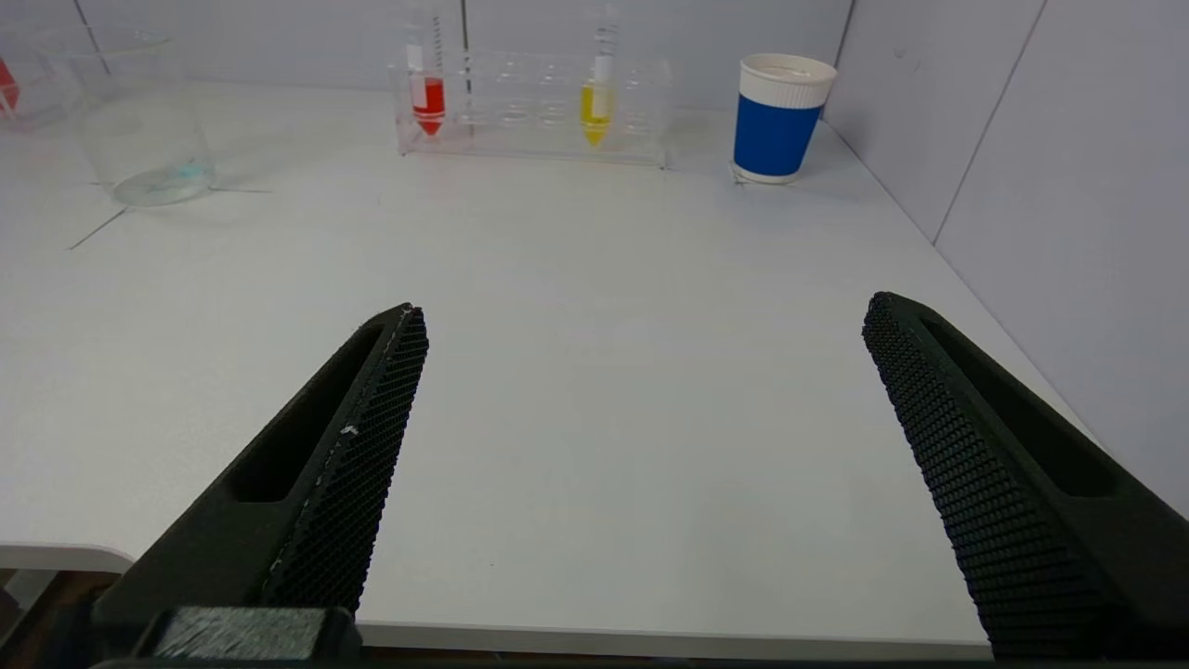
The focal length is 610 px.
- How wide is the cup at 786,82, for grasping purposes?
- 6.3 centimetres
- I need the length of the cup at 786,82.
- 11.1 centimetres
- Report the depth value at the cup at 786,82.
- 46.1 centimetres
